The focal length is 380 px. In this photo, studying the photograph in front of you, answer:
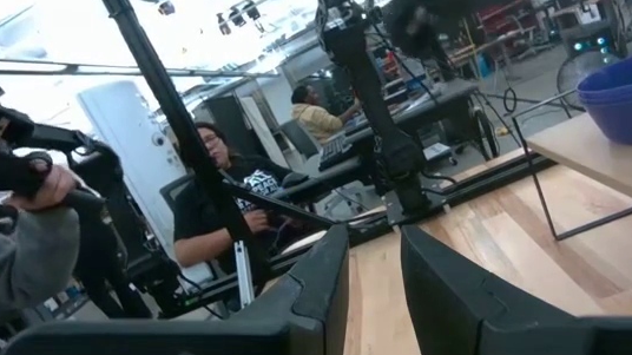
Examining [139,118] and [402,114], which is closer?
[402,114]

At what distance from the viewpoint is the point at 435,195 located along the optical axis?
2.480ft

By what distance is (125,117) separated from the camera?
12.020ft

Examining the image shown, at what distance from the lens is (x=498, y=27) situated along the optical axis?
11.798ft

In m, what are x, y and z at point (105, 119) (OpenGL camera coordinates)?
(-1.911, 0.528, -3.578)

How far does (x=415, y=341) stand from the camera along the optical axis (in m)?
0.444

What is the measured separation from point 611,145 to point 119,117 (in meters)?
3.945

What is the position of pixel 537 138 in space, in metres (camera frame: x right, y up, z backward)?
(0.264, 0.047, -0.442)

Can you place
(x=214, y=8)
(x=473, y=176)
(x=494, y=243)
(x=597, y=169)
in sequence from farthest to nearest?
1. (x=214, y=8)
2. (x=473, y=176)
3. (x=494, y=243)
4. (x=597, y=169)

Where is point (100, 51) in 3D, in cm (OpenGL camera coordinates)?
(-199.6, 117.6, -364.3)

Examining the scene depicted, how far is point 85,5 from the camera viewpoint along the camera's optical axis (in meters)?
3.447

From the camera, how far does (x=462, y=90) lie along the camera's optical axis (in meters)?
1.147

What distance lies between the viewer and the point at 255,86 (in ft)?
14.557

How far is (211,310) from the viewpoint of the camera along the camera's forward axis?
2.856 ft

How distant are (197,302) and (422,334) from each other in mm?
878

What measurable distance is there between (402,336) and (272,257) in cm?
45.8

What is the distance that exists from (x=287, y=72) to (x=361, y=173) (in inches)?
135.35

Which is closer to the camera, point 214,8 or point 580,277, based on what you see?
point 580,277

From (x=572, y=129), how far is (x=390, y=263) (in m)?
0.349

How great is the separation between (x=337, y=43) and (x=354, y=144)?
2.120 ft

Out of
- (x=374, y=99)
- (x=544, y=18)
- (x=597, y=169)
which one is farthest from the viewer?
(x=544, y=18)

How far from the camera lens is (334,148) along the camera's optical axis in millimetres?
1421

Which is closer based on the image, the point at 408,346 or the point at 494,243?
the point at 408,346
